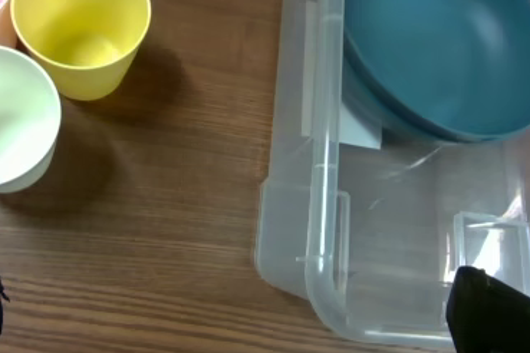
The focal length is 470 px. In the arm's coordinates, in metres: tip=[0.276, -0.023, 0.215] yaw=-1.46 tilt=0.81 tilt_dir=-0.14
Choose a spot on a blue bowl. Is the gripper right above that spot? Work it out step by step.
Blue bowl: at (448, 38)
Where the gripper would land: (136, 281)
Offset right in the picture ≈ 0.257 m
Offset up in the picture ≈ 0.207 m
Picture right, in the arm's axes = (cos(yaw), sin(yaw)) = (cos(-1.46), sin(-1.46)) = (0.111, -0.994)
Picture up, in the arm's axes = (-sin(yaw), cos(yaw)) = (0.994, 0.111)
Move = offset right * picture right + offset up * picture up = 0.257 * (0.111, -0.994) + 0.207 * (0.994, 0.111) = (0.234, -0.232) m
New position = tip + move = (0.276, -0.023) + (0.234, -0.232) = (0.510, -0.255) m
Length of the move = sqrt(0.234^2 + (-0.232)^2) = 0.330 m
Lined up (within 0.02 m)? 0.330 >= 0.02, so no
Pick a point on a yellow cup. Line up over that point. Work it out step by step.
Yellow cup: at (81, 0)
Where the gripper would land: (136, 281)
Offset right in the picture ≈ -0.053 m
Offset up in the picture ≈ 0.178 m
Picture right, in the arm's axes = (cos(yaw), sin(yaw)) = (cos(-1.46), sin(-1.46)) = (0.111, -0.994)
Picture up, in the arm's axes = (-sin(yaw), cos(yaw)) = (0.994, 0.111)
Move = offset right * picture right + offset up * picture up = -0.053 * (0.111, -0.994) + 0.178 * (0.994, 0.111) = (0.171, 0.072) m
New position = tip + move = (0.276, -0.023) + (0.171, 0.072) = (0.447, 0.049) m
Length of the move = sqrt(0.171^2 + 0.072^2) = 0.186 m
Lined up already (within 0.02 m)? 0.186 >= 0.02, so no
